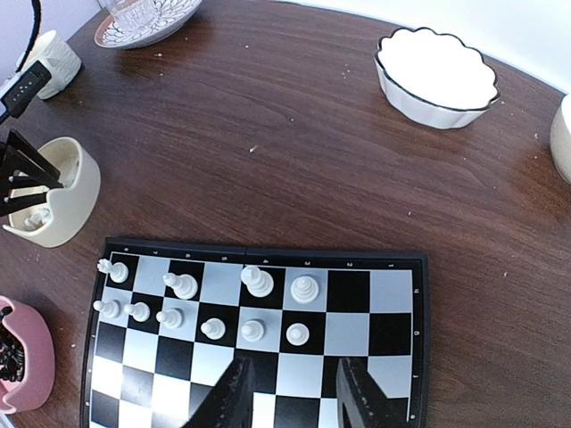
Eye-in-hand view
Along the camera's viewing axis, the surface at x=76, y=123 is 347 millimeters out.
Depth comparison of the surface at x=81, y=388 and the surface at x=308, y=95: the farther is the surface at x=308, y=95.
The surface at x=52, y=222 and the surface at x=397, y=340 differ in depth, and the closer of them is the surface at x=397, y=340.
